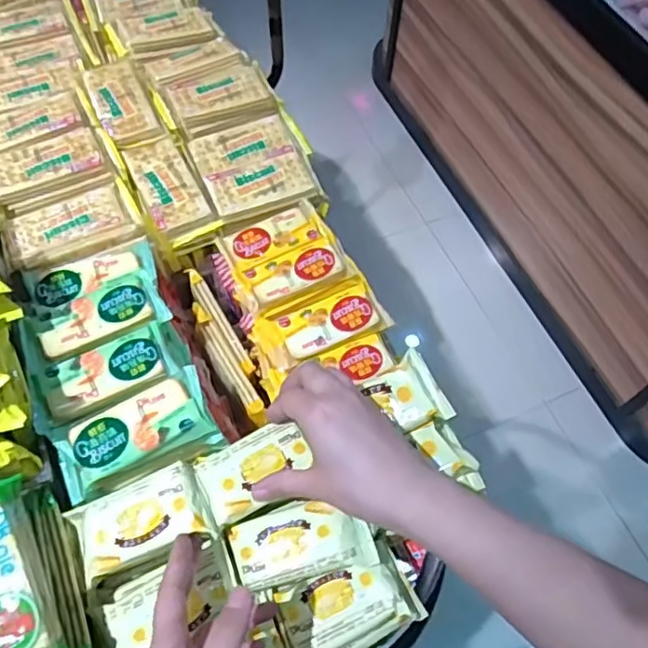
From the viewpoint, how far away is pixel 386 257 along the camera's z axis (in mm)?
1802

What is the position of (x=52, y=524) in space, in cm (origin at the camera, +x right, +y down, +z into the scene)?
(-19.4, 14.4, 43.9)

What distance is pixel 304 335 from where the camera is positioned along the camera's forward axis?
0.536 meters

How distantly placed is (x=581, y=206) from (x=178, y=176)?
1074 millimetres

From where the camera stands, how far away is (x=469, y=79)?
5.375 feet

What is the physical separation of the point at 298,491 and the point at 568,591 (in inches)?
6.93

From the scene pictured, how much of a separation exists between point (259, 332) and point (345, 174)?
145.9 cm

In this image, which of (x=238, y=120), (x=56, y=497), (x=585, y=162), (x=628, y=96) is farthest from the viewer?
(x=585, y=162)

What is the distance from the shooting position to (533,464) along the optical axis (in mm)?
1476

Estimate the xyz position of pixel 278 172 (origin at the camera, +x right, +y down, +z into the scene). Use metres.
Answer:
(-0.046, -0.156, 0.632)

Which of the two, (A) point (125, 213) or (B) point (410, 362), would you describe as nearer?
(B) point (410, 362)

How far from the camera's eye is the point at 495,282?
5.882 feet

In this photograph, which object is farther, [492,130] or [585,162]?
[492,130]

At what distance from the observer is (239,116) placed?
66.7cm

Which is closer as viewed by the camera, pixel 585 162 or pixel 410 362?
pixel 410 362

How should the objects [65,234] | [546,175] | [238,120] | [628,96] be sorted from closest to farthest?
[65,234]
[238,120]
[628,96]
[546,175]

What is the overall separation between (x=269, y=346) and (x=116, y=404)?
143 mm

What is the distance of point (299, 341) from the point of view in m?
0.535

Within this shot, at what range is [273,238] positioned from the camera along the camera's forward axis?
1.984 feet

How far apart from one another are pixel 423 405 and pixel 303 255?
19.3 centimetres

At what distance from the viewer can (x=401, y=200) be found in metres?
1.849

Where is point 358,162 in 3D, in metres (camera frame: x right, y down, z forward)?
(0.111, -0.512, 1.945)

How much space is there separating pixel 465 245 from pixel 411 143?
16.97 inches
